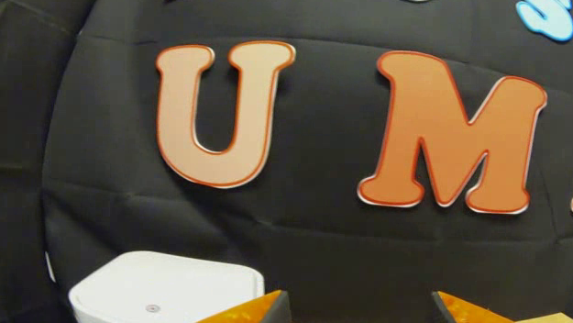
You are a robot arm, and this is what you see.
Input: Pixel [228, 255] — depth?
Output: The camera is separated from pixel [228, 255] by 24.0 inches.
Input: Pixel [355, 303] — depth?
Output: The camera is separated from pixel [355, 303] by 22.5 inches.
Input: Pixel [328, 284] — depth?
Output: The camera is separated from pixel [328, 284] by 22.5 inches.
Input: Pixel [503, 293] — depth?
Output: The camera is separated from pixel [503, 293] by 19.7 inches.
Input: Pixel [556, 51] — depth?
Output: The camera is separated from pixel [556, 51] by 16.5 inches.
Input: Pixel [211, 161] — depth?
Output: The camera is separated from pixel [211, 161] by 22.8 inches.
